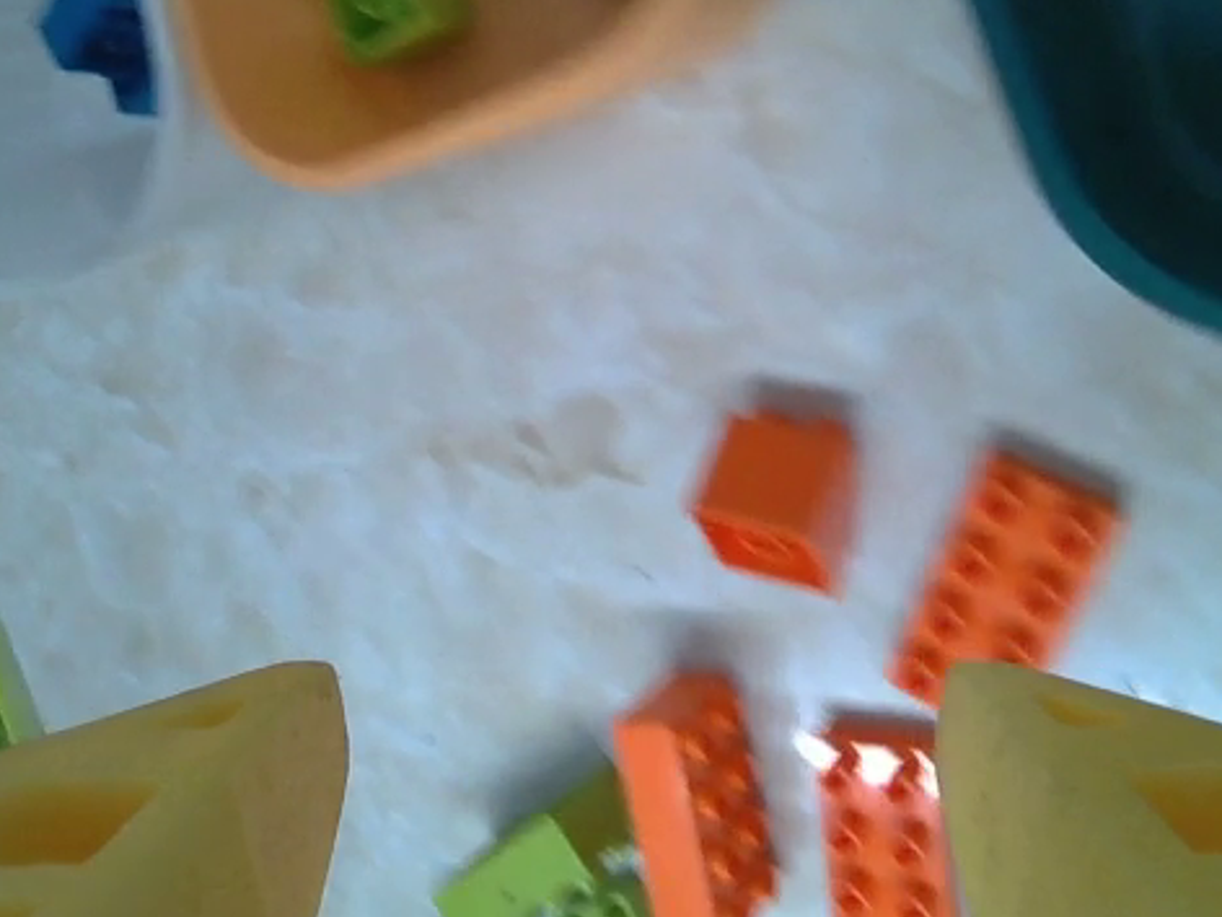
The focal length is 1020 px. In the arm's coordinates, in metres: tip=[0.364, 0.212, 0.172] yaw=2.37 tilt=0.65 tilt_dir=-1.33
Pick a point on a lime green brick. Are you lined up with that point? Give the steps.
Lime green brick: pixel (402, 3)
Going straight down, the gripper lands at: (1025, 404)
Error right in the picture ≈ -0.162 m
Error up in the picture ≈ 0.101 m
Picture right, in the arm's axes = (cos(yaw), sin(yaw)) = (cos(2.37), sin(2.37)) = (-0.717, 0.697)
Picture up, in the arm's axes = (-sin(yaw), cos(yaw)) = (-0.697, -0.717)
Move = error right · picture right + error up · picture up = -0.162 · (-0.717, 0.697) + 0.101 · (-0.697, -0.717) = (0.046, -0.185) m
Target = tip + move = (0.364, 0.212) + (0.046, -0.185) = (0.410, 0.027) m
Distance to move = √(0.046² + (-0.185)²) = 0.191 m
Lined up (within 0.02 m)? 0.191 ≥ 0.02, so no
